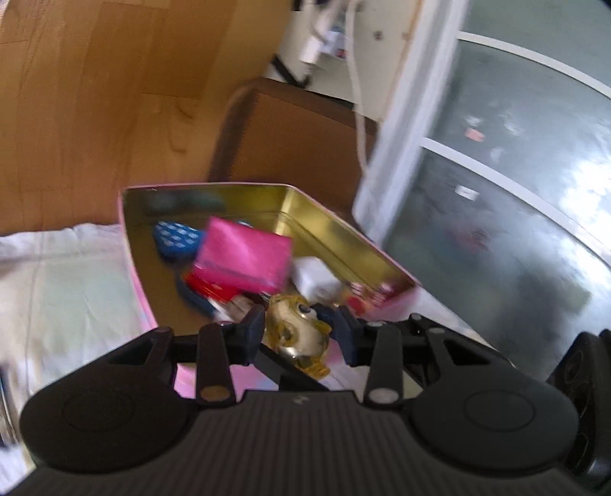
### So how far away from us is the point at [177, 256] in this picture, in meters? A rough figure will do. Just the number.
0.34

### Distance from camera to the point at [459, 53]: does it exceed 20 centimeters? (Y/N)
Y

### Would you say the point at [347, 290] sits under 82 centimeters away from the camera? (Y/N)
Y

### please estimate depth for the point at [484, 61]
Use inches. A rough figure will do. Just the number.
15

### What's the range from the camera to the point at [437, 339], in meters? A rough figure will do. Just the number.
0.08

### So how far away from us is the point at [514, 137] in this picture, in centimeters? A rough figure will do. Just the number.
38

